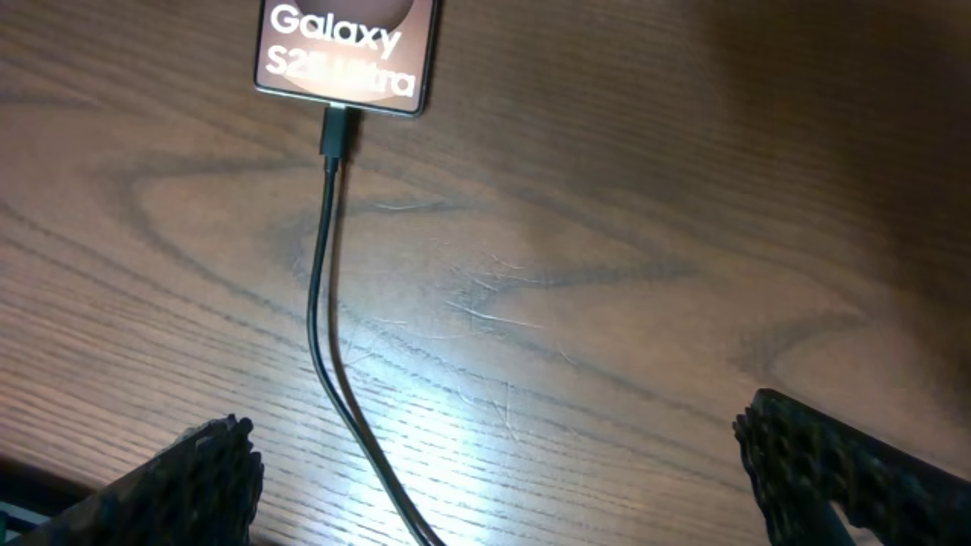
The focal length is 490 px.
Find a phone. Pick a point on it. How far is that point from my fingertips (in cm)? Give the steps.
Where the fingertips would meet: pixel (480, 451), depth ≈ 9.5 cm
Phone: pixel (342, 47), depth ≈ 23.2 cm
Ahead = object depth − fingertip depth = 23.2 − 9.5 = 13.7 cm
Right of the fingertips ≈ -6.6 cm
Down from the fingertips ≈ -14.1 cm
Total distance = √(ahead² + right² + down²) = √(13.7² + (-6.6)² + (-14.1)²) = 20.7 cm
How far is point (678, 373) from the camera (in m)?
0.233
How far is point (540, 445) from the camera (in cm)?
24.0
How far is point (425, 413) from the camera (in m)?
0.244
